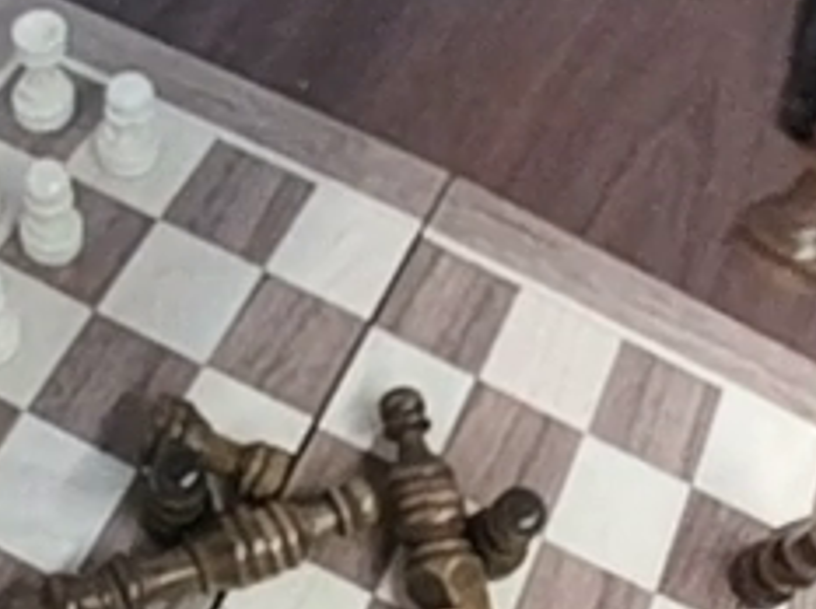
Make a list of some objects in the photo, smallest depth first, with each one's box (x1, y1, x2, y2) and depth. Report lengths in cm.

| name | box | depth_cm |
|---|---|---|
| white chess piece | [21, 161, 84, 270] | 26.9 |
| white chess piece | [91, 70, 161, 182] | 28.7 |
| white chess piece | [11, 7, 77, 136] | 29.1 |

